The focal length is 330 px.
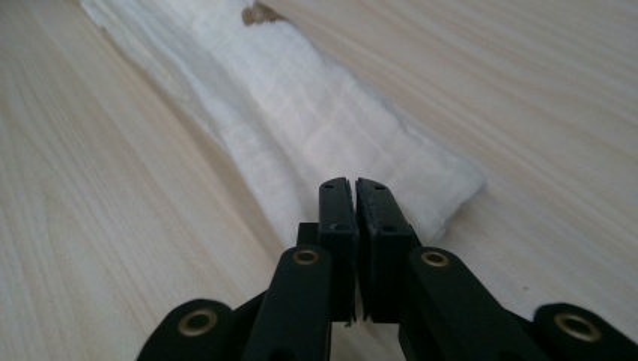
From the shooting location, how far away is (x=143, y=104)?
0.536ft

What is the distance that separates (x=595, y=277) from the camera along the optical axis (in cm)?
11.1

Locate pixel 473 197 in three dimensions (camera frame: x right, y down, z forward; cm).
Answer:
(5.6, 0.6, 11.8)

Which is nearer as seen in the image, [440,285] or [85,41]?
[440,285]

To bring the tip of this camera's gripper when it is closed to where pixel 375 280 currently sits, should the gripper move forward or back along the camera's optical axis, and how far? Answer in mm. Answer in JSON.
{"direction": "back", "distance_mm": 39}

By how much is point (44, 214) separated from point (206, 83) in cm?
9.1

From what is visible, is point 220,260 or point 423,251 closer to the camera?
point 423,251

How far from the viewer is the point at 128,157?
14.9 cm

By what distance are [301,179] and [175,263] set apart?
0.191 feet

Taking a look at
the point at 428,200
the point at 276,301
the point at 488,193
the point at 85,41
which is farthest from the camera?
the point at 85,41

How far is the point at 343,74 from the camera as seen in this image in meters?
0.153

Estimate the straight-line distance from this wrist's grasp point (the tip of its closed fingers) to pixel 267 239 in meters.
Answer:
0.032

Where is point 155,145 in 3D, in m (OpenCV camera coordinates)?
(-0.075, -0.016, 0.151)

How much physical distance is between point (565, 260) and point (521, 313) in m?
0.026

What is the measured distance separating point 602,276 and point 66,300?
0.192m

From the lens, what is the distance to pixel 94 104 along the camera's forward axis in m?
0.166

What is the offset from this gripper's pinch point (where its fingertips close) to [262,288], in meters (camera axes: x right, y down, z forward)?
(-0.029, 0.032, 0.005)

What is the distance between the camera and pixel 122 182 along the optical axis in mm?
143

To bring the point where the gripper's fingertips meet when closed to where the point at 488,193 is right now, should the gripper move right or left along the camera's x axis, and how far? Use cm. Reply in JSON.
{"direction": "right", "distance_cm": 5.8}

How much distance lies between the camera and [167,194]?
0.139 m

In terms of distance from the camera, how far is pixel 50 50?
0.189m

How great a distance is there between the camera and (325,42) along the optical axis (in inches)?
6.83

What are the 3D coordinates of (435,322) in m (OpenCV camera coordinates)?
(0.020, 0.024, 0.055)

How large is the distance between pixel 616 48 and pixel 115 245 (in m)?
0.242

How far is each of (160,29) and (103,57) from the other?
35 mm

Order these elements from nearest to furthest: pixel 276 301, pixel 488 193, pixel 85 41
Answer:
pixel 276 301
pixel 488 193
pixel 85 41

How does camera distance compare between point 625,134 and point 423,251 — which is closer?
point 423,251
